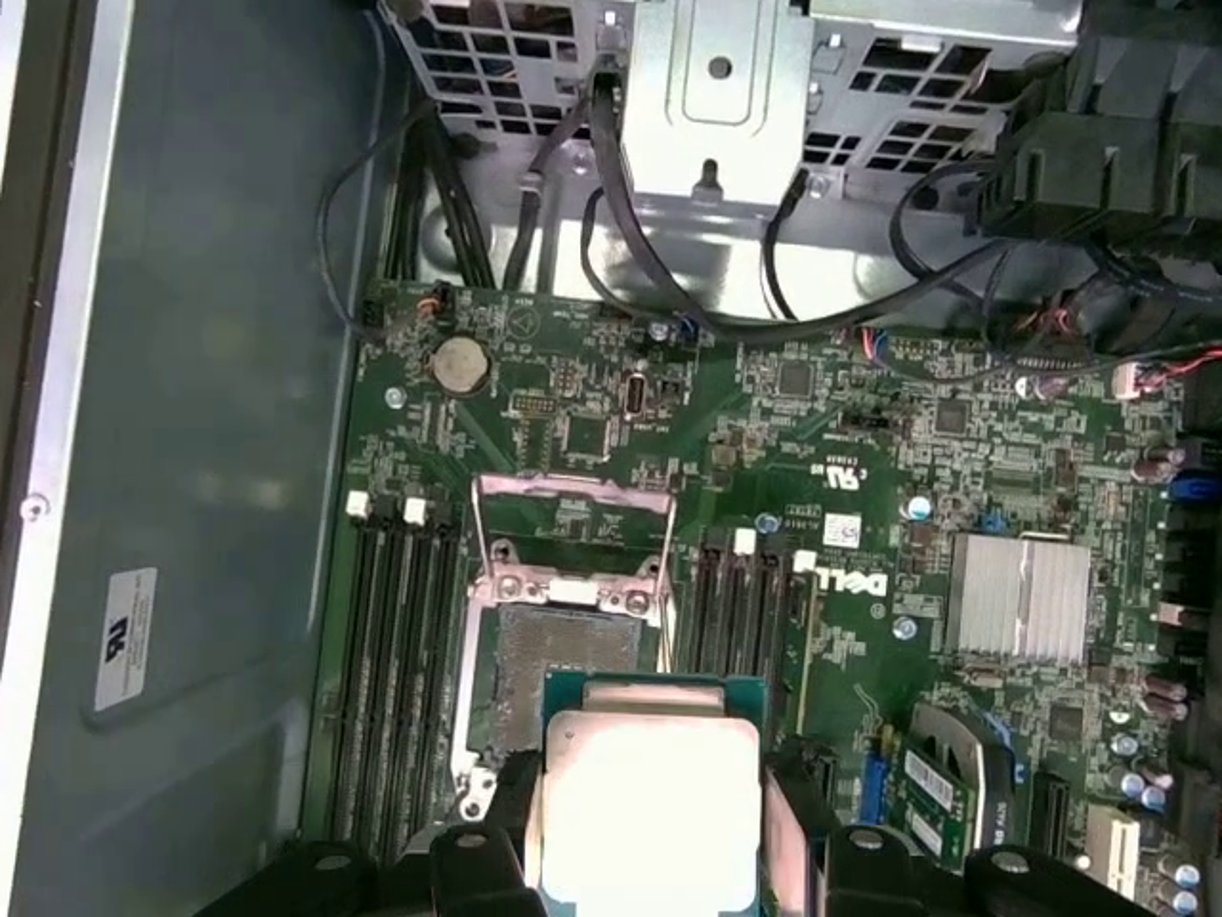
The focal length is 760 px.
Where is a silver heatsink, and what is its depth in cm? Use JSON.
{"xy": [1020, 591], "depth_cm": 26.5}
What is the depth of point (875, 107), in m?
0.245
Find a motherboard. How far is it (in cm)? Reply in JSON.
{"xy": [863, 549], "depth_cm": 27.7}
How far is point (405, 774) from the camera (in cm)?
27.6
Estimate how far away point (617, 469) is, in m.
0.280
